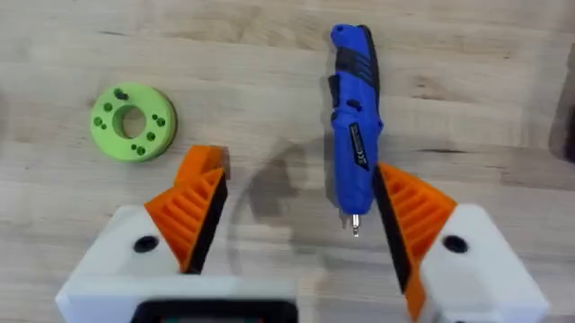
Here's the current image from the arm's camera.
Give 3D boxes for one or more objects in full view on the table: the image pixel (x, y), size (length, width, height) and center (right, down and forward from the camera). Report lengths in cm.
1. blue electric screwdriver: [357, 125]; [21.8, 5.0, 4.5]; [7.3, -3.6, 35.6] cm
2. green plastic ring: [108, 111]; [9.2, 8.5, 2.4]; [-17.0, -4.2, 37.0] cm

